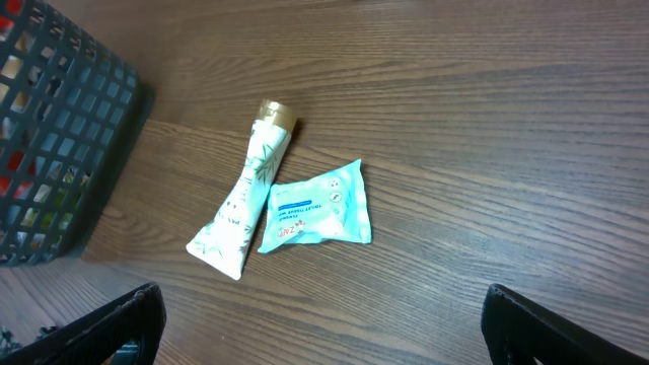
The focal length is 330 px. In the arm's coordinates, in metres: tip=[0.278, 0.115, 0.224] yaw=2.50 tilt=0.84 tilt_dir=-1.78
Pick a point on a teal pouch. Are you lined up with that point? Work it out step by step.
Teal pouch: pixel (316, 206)
Where the gripper would land if it went straight down: (429, 292)
Gap right in the picture ≈ -0.103 m
Gap up in the picture ≈ 0.084 m
Picture right, in the arm's axes = (cos(yaw), sin(yaw)) = (cos(2.50), sin(2.50)) = (-0.801, 0.598)
Picture up, in the arm's axes = (-sin(yaw), cos(yaw)) = (-0.598, -0.801)
Move = gap right × picture right + gap up × picture up = -0.103 × (-0.801, 0.598) + 0.084 × (-0.598, -0.801) = (0.032, -0.129) m
Goal = tip + move = (0.278, 0.115) + (0.032, -0.129) = (0.310, -0.014) m
Distance to move = √(0.032² + (-0.129)²) = 0.133 m
Lined up (within 0.02 m)? 0.133 ≥ 0.02, so no
